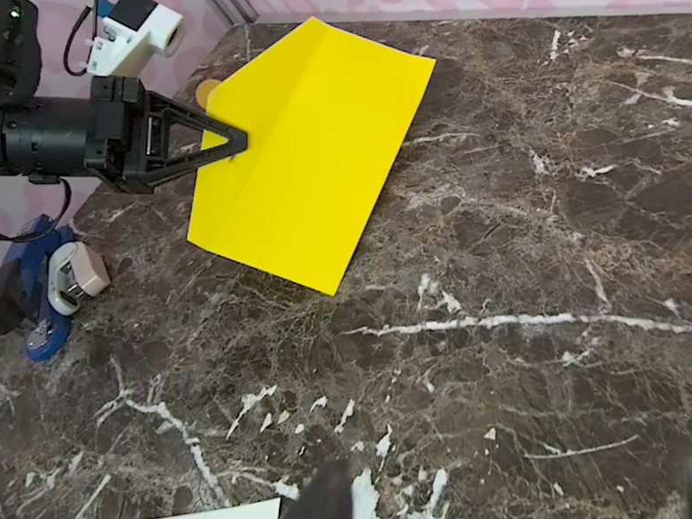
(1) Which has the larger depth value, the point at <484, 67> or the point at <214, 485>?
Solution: The point at <484, 67>
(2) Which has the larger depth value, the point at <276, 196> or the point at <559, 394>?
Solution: The point at <276, 196>
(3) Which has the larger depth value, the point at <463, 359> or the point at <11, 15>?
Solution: The point at <11, 15>
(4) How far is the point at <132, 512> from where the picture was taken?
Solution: 48.8cm
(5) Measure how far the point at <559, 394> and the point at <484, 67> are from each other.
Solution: 31.0cm
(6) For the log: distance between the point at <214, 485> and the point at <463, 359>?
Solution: 18.4cm
